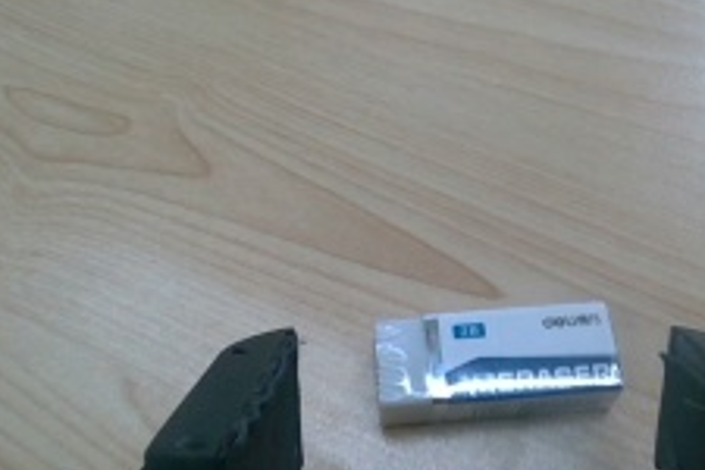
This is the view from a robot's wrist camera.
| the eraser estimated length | 4.2 cm |
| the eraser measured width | 1.9 cm |
